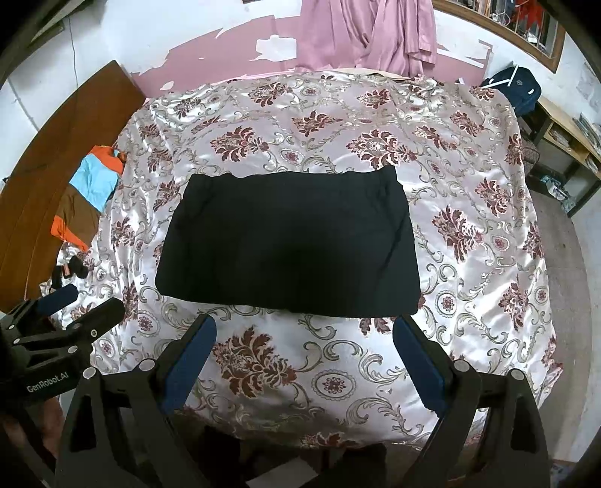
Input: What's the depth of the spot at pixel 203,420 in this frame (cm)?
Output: 41.7 cm from the camera.
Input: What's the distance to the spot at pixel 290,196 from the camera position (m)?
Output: Roughly 0.436 m from the viewpoint.
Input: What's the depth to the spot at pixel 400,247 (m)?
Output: The depth is 0.373 m.
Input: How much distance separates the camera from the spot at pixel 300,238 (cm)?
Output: Approximately 40.1 cm.
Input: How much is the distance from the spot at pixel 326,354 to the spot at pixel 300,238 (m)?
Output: Somewhere around 0.228 m.
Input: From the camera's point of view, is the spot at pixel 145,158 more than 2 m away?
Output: no
